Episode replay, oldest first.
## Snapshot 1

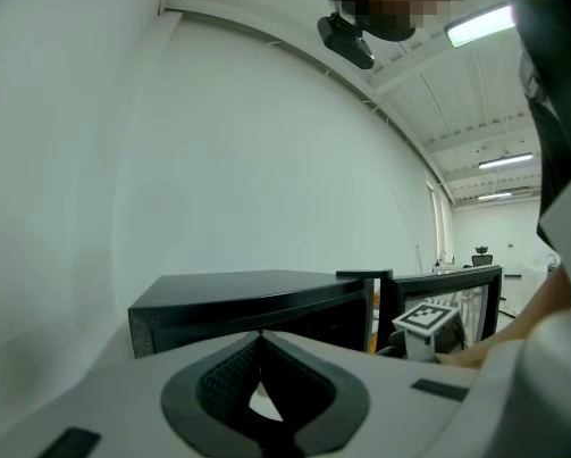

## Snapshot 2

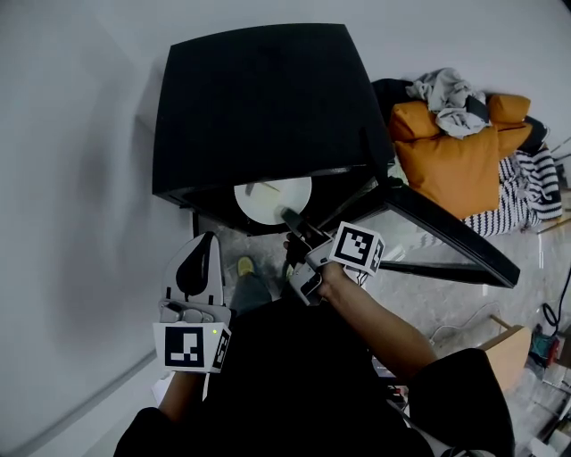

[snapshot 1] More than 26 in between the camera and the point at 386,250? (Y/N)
Y
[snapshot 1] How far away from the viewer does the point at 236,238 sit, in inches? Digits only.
25.6
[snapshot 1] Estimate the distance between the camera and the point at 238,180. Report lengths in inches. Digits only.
27.5
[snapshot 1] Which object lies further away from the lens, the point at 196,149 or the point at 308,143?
point at 308,143
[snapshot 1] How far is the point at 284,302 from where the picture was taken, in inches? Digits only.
7.7
